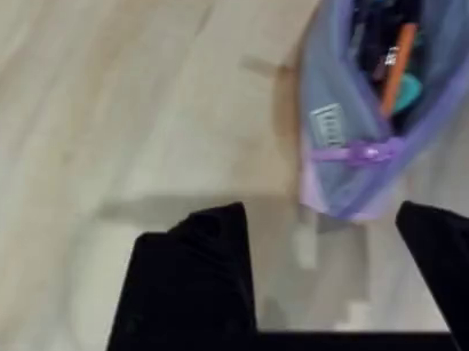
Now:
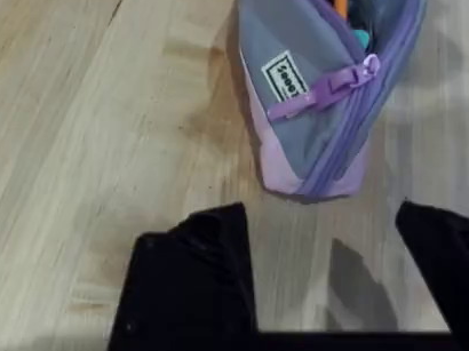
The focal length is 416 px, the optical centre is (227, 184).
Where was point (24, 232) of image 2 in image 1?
[121, 209]
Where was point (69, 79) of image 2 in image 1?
[161, 86]
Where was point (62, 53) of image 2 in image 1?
[157, 61]
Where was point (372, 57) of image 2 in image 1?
[393, 140]
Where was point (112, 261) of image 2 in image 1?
hidden
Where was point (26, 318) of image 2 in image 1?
[119, 269]
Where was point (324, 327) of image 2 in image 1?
[320, 313]
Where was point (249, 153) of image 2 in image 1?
[294, 173]
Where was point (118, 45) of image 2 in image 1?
[202, 56]
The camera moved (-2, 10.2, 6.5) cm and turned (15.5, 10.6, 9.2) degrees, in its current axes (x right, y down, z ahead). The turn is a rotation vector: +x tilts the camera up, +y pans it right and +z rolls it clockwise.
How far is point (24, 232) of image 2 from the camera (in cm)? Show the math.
Same point in image 1: (121, 209)
Lens distortion: small
Corrected for the turn = (121, 209) rotated by (-15.5, -10.6, -9.2) degrees = (40, 359)
Parallax in y = 359 - 232 = 127 px
Pixels from centre = 359 - 184 = 175 px
Depth = (focal length × move down - pixels from centre × move ahead) / parallax = (416 × 10.2 - 175 × 6.5) / 127 = (4243.2 - 1137.5) / 127 = 3105.7 / 127 = 24.5 cm
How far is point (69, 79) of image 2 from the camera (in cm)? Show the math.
Same point in image 1: (161, 86)
Lens distortion: small
Corrected for the turn = (161, 86) rotated by (-15.5, -10.6, -9.2) degrees = (75, 217)
Parallax in y = 217 - 79 = 138 px
Pixels from centre = 217 - 184 = 33 px
Depth = (focal length × move down - pixels from centre × move ahead) / parallax = (416 × 10.2 - 33 × 6.5) / 138 = (4243.2 - 214.5) / 138 = 4028.7 / 138 = 29.2 cm
